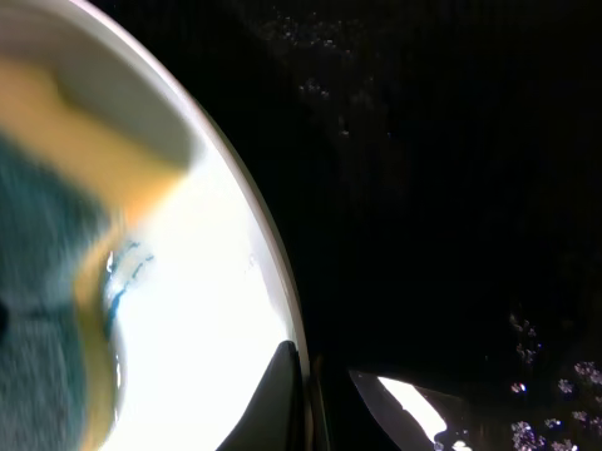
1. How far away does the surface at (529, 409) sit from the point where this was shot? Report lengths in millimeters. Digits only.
89
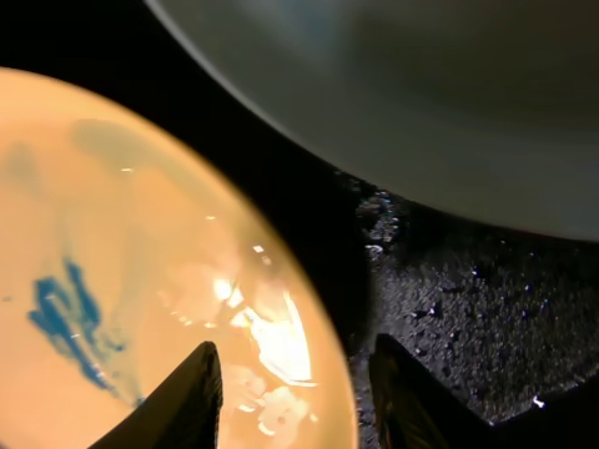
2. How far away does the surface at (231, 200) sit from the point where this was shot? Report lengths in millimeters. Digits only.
103
